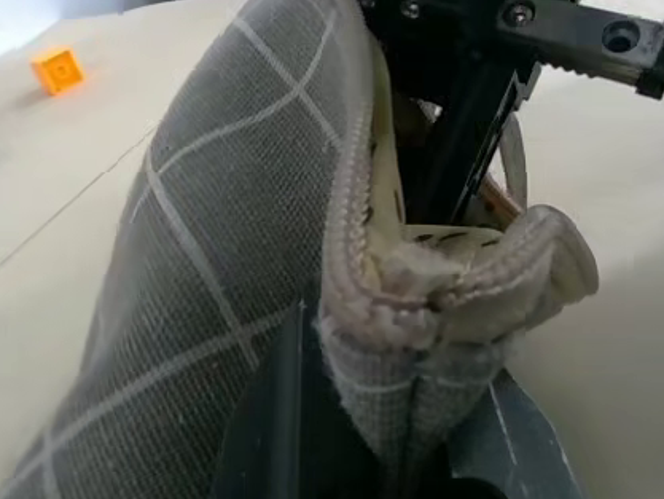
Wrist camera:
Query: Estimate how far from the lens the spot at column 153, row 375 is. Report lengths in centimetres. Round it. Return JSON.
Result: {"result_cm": 9}
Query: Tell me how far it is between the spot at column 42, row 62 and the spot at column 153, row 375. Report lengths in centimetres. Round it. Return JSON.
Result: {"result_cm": 54}
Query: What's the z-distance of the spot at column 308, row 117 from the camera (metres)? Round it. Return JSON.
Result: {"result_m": 0.11}
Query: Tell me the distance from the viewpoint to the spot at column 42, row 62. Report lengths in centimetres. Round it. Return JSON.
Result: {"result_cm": 54}
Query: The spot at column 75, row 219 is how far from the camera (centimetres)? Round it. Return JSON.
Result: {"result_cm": 34}
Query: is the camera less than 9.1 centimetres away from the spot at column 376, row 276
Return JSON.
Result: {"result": true}
